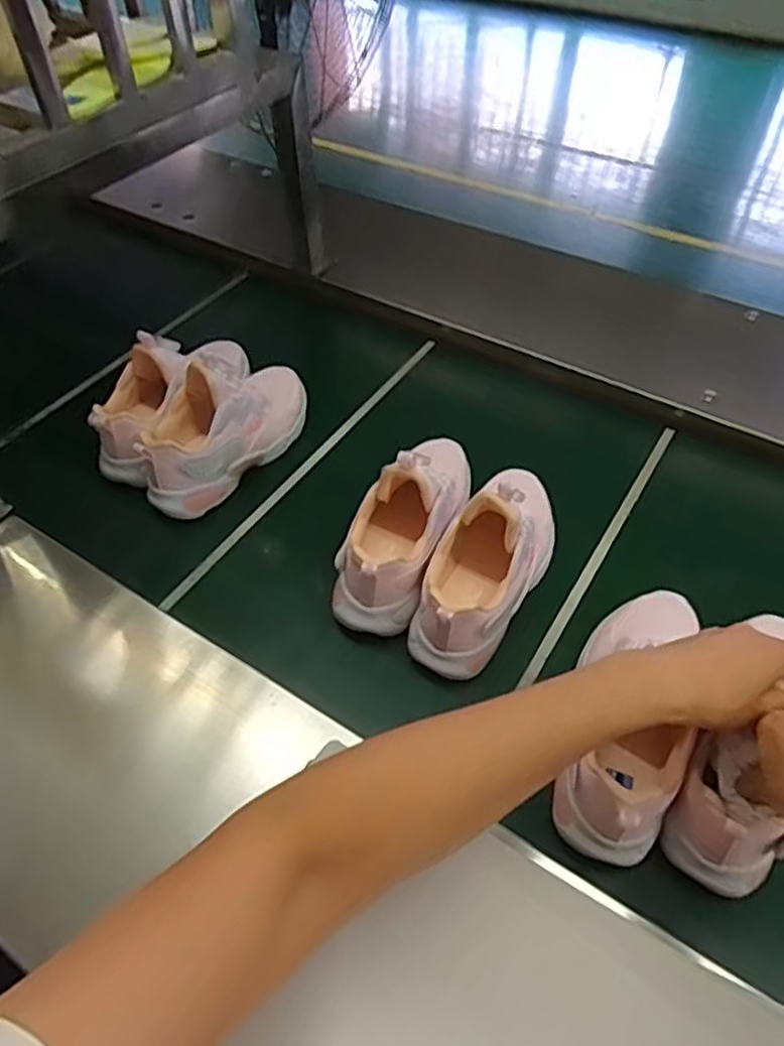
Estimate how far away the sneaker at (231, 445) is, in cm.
71.1
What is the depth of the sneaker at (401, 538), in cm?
62.3
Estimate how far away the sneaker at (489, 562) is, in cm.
59.1
